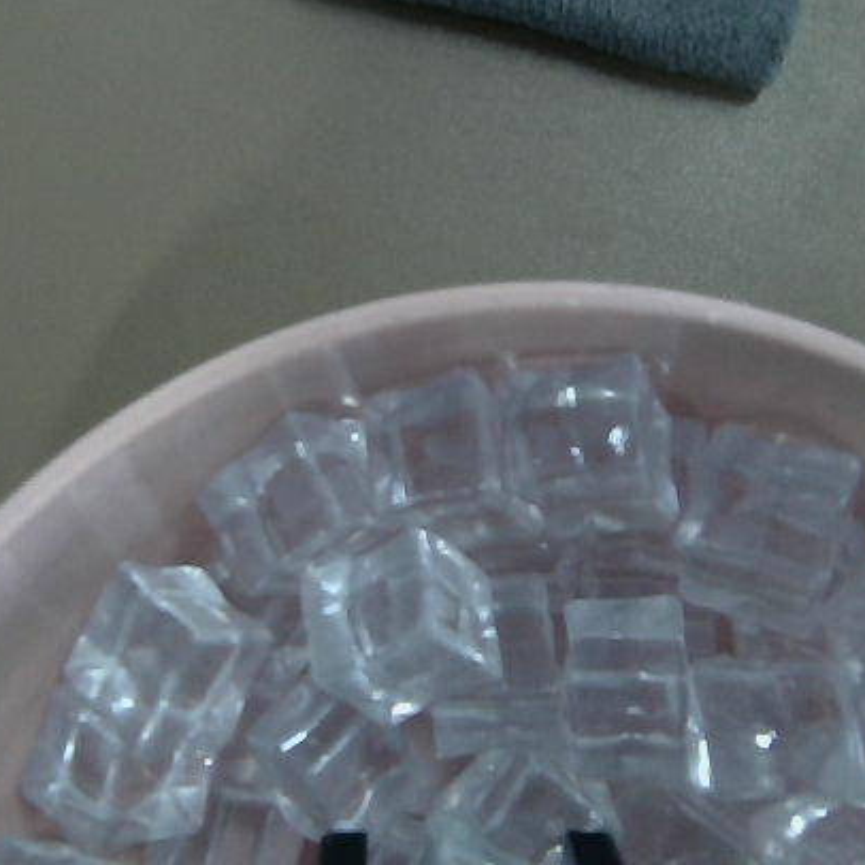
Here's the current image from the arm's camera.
(1) Jaw opening for the ice at (401, 610)?
A) 0.031m
B) 0.057m
Solution: A)
